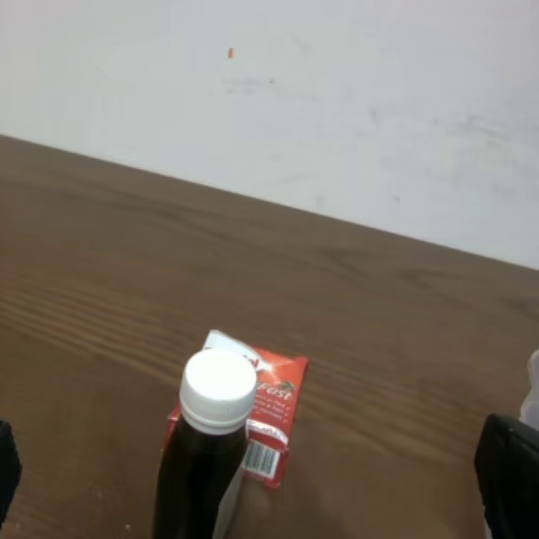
### the white cap how wide
(Unit: cm) No need to be exact.
3 cm

### Please tell me the depth of the dark bottle as seen from the camera.
A. 20 cm B. 7 cm C. 34 cm D. 12 cm
A. 20 cm

